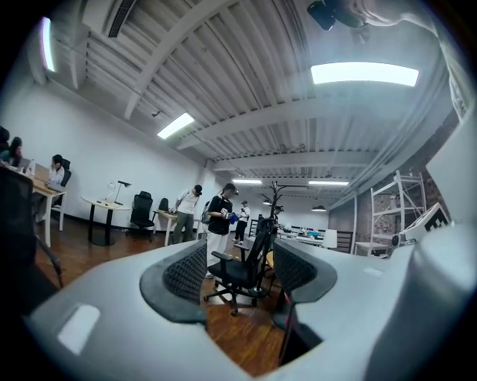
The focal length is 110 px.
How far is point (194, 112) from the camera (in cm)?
198.0
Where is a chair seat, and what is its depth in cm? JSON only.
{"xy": [237, 275], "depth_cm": 96.2}
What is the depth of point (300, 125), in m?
1.844
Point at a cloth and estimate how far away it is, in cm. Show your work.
Location: (188, 200)
Edges: (183, 212), (191, 190)
Size in the image = √((191 − 183)² + (212 − 190)²) = 23 px
Actual size ≈ 52.9 cm
Distance from the camera = focal length × actual size ÷ size in the image = 110 × 52.9 ÷ 23 = 253.0 cm
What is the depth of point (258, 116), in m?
1.703
